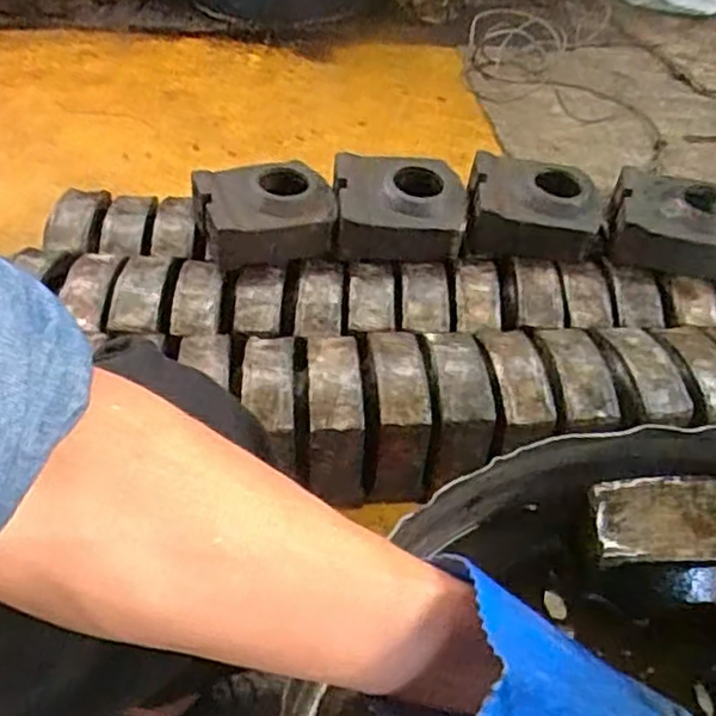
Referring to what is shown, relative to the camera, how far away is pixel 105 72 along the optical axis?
1988mm

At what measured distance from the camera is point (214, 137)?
70.78 inches

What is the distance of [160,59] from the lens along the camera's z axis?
1.977 metres

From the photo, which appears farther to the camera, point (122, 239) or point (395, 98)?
point (395, 98)

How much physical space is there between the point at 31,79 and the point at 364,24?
3.187ft

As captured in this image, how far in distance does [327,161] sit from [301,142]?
0.082 m

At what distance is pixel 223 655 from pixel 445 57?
2.032 metres

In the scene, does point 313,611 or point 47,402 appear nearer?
point 47,402

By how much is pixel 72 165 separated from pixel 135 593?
1.637 metres

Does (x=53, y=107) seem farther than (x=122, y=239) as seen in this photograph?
Yes

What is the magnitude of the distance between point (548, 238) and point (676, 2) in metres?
1.748

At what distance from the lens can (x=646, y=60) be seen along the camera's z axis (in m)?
2.133

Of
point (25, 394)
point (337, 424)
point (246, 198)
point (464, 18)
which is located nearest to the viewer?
point (25, 394)

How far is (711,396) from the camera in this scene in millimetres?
926

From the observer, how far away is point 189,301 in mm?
1037

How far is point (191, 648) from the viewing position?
31.0 centimetres

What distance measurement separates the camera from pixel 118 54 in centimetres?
202.4

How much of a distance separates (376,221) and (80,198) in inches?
18.77

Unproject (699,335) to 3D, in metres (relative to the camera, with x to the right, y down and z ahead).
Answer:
(0.460, -0.030, 1.019)

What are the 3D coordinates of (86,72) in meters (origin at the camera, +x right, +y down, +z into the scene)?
(-0.725, -0.763, 2.022)

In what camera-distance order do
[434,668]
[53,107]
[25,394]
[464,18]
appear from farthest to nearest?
[464,18]
[53,107]
[434,668]
[25,394]

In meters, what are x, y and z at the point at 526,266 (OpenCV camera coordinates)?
(0.242, -0.131, 1.084)

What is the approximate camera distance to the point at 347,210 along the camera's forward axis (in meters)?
1.075
